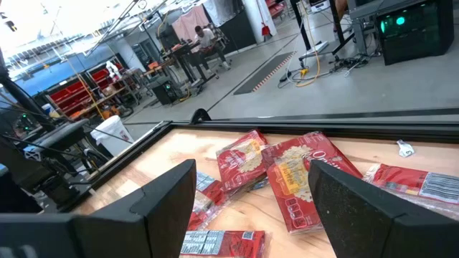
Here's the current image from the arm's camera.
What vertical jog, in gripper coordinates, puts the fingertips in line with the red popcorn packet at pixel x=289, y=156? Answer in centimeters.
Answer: 10.8 cm down
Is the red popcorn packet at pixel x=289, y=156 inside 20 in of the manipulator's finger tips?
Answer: Yes
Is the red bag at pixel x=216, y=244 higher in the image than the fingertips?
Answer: No
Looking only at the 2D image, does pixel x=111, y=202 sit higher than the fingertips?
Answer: No
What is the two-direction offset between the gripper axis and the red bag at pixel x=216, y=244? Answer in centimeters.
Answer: 3.2 cm left; 17.4 cm down
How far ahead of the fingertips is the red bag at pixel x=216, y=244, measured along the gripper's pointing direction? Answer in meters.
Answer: 0.116 m
